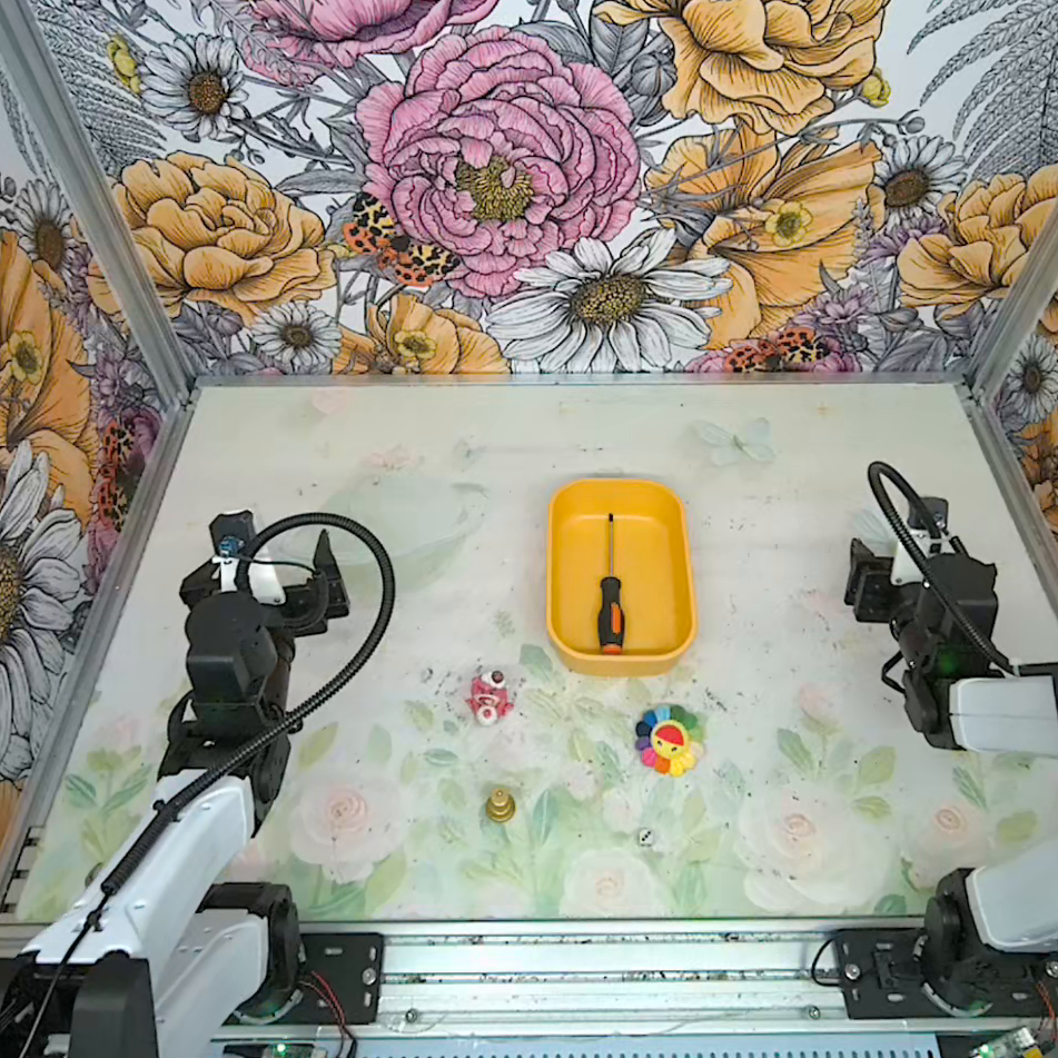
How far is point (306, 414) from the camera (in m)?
1.20
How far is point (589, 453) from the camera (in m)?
1.16
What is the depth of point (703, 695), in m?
0.93
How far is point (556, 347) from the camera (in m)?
1.24
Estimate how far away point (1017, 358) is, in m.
1.21
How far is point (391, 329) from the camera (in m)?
1.22
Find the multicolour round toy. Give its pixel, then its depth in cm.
(669, 737), 88.1 cm
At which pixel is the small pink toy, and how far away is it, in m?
(490, 701), 0.879 m
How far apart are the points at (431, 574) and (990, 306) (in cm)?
86.0
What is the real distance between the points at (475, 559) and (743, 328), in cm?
50.4
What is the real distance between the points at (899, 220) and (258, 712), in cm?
94.2
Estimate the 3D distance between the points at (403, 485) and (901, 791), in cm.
68.3
